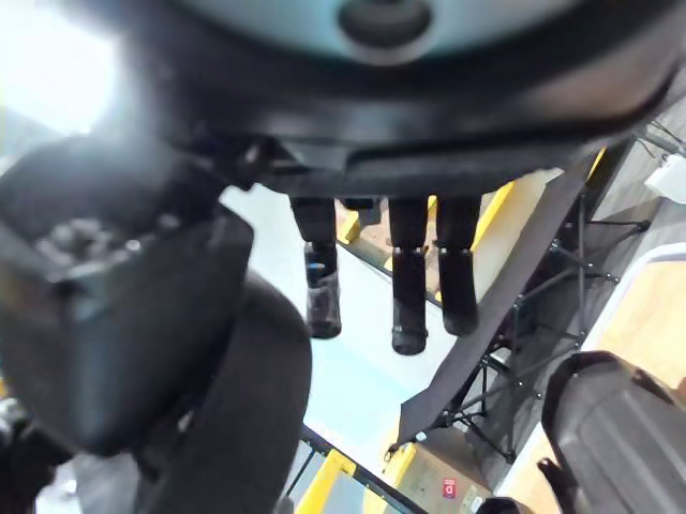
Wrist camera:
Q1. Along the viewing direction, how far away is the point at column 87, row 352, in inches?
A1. 2.4

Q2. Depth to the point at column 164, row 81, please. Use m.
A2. 0.049

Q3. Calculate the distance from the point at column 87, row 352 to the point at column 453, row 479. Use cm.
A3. 190.8

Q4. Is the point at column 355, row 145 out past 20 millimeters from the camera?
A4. Yes

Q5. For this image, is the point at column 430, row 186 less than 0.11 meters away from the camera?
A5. Yes

